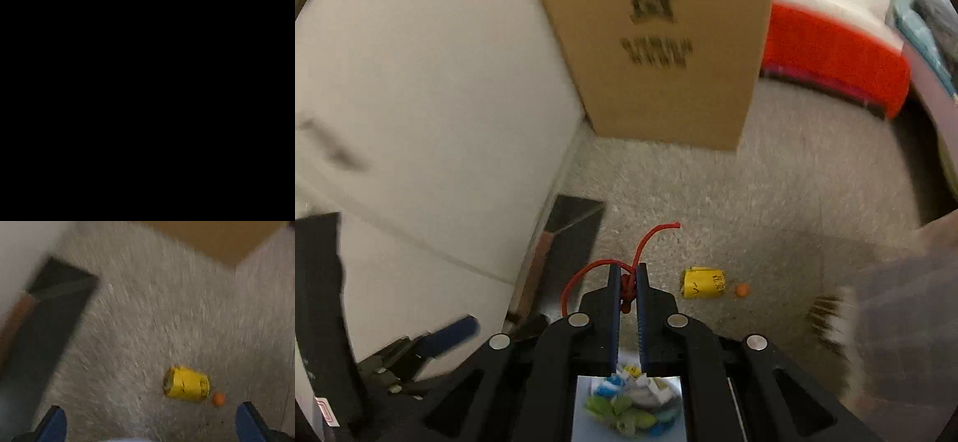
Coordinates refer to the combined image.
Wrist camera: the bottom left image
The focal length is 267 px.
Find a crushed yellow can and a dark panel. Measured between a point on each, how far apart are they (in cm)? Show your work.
Crushed yellow can: pixel (188, 383), depth ≈ 56.2 cm
Dark panel: pixel (49, 326), depth ≈ 56.0 cm
Difference across the image ≈ 32.7 cm
Depth difference = 56.2 - 56.0 = 0.2 cm
Distance = sqrt(difference across the image^2 + depth difference^2) = sqrt(32.7^2 + 0.2^2) = 32.7 cm
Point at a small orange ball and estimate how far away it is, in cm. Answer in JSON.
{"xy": [219, 400], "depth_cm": 61.1}
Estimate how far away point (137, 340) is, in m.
0.608
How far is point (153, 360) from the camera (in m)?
0.605
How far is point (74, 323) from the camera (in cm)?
57.8
